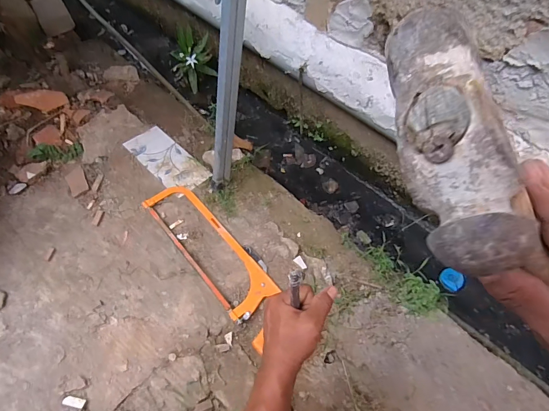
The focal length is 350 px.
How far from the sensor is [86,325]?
0.673 meters

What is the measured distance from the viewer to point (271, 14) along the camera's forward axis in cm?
92.8

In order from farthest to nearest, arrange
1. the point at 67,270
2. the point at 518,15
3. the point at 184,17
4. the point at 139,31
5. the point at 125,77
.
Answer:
the point at 139,31
the point at 184,17
the point at 125,77
the point at 67,270
the point at 518,15

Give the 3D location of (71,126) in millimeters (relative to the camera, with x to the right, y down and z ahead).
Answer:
(-562, -218, 911)

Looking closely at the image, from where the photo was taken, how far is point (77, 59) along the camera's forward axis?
1113mm

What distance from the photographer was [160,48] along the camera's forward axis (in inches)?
52.36

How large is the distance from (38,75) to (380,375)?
120.8 cm

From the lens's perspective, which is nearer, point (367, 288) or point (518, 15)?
point (518, 15)

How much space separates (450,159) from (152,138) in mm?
930

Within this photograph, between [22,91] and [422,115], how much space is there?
118.8 centimetres

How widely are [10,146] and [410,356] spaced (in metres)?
1.066

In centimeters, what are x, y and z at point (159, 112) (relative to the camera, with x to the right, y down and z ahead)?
(-34.8, -27.8, 100.8)

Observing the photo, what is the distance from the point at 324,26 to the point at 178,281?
0.700 metres

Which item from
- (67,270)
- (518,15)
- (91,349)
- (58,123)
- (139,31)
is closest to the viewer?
(518,15)

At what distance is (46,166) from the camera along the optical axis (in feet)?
2.809

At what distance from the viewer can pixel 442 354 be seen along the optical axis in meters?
0.674

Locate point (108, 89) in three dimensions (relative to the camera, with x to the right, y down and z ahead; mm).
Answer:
(-523, -366, 1045)

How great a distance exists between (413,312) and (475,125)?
27.27 inches

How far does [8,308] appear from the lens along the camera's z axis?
2.246 ft

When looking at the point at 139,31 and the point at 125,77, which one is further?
the point at 139,31

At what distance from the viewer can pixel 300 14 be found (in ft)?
2.924

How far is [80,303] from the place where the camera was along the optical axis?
69.4 centimetres

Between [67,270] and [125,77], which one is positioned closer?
[67,270]
